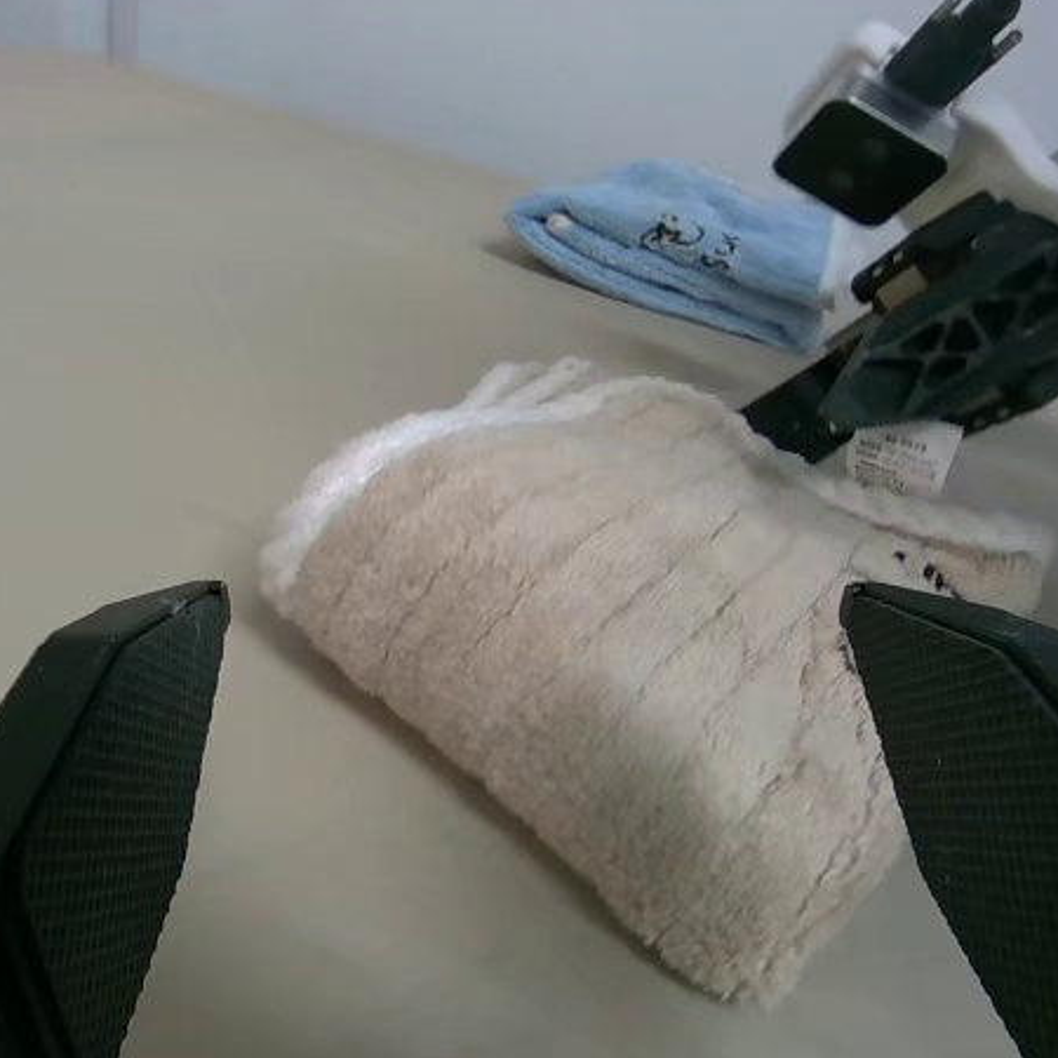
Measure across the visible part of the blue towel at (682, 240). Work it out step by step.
True size ~ 13.7 cm
Edges: (532, 195), (823, 283)
Size in the image = sqrt((823 - 532)**2 + (283 - 195)**2) = 304 px
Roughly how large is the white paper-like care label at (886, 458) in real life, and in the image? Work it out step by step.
True size ~ 2.7 cm
Edges: (847, 458), (951, 458)
Size in the image = 951 - 847 = 104 px
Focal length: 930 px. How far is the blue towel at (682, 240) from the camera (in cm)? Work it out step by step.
Depth = focal length * true size / size in the image = 930 * 13.7 / 304 = 41.9 cm
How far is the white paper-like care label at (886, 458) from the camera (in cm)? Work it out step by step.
Depth = focal length * true size / size in the image = 930 * 2.7 / 104 = 24.1 cm
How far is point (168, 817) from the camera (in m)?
0.08
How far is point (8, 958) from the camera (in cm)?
5.9
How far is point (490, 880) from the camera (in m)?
0.14
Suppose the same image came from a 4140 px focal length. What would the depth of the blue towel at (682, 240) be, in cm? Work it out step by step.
Depth = focal length * true size / size in the image = 4140 * 13.7 / 304 = 186.6 cm
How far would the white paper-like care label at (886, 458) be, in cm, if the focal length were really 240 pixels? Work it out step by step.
Depth = focal length * true size / size in the image = 240 * 2.7 / 104 = 6.2 cm
